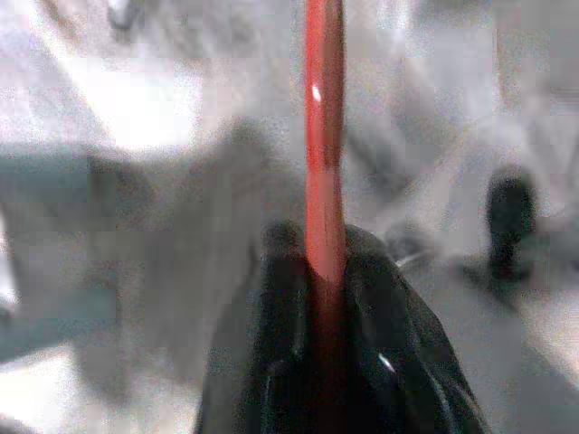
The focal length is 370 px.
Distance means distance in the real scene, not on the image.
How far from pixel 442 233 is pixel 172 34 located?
0.57 metres

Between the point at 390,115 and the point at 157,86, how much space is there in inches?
15.72

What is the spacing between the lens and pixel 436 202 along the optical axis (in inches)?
24.47

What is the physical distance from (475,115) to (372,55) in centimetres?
19.8

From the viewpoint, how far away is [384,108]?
61.7 centimetres

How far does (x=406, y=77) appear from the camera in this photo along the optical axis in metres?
0.61

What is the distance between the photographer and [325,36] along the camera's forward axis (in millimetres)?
72

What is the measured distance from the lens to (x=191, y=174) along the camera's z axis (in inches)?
25.30

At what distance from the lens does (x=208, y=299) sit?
66.2 cm

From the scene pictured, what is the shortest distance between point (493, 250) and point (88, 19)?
2.605 feet

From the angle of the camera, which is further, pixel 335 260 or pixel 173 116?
pixel 173 116

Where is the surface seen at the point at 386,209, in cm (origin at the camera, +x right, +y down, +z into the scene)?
(16.1, -1.1, 62.8)

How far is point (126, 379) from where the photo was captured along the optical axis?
26.86 inches

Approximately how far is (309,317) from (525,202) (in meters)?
0.67

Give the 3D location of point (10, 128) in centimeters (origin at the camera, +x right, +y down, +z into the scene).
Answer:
(-50.2, -15.5, 65.1)

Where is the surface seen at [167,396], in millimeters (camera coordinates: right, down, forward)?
(-233, 337, 682)

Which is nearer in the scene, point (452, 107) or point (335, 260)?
point (335, 260)

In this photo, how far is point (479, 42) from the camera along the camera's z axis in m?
0.60

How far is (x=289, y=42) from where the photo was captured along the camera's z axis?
24.12 inches

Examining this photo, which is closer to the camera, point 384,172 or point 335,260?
point 335,260

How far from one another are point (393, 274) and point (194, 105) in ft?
2.06
